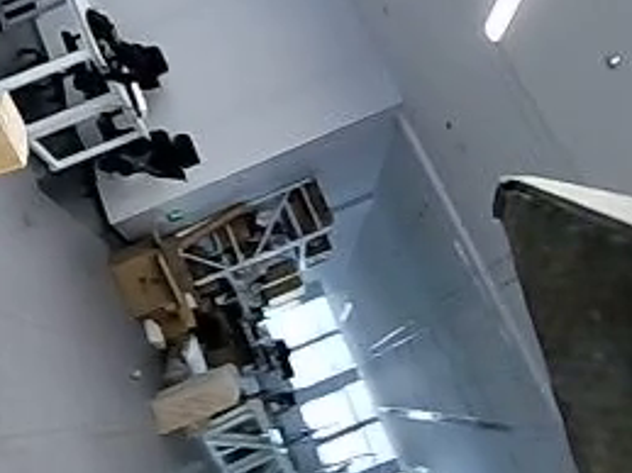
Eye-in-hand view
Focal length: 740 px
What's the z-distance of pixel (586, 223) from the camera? Approximately 8.5 cm
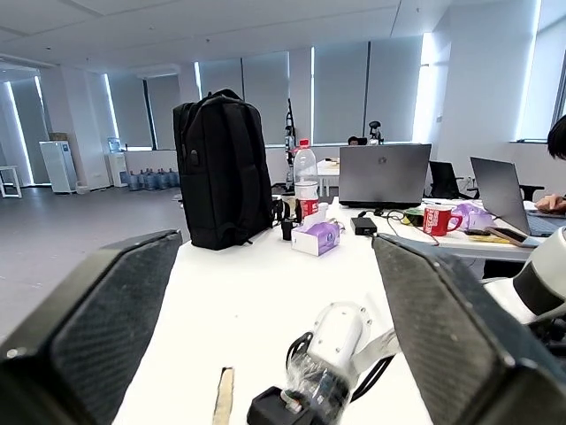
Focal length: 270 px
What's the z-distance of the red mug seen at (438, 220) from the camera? Approximately 88.0 cm
